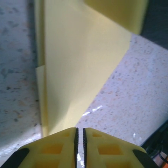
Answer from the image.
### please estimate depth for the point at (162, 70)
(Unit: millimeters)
217 millimeters

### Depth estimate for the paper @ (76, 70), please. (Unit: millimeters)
101 millimeters

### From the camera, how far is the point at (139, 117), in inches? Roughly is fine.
9 inches

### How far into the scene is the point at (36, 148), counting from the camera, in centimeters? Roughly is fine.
6 centimeters

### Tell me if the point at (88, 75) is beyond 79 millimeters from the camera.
yes

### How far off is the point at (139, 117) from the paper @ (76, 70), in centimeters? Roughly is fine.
18 centimeters

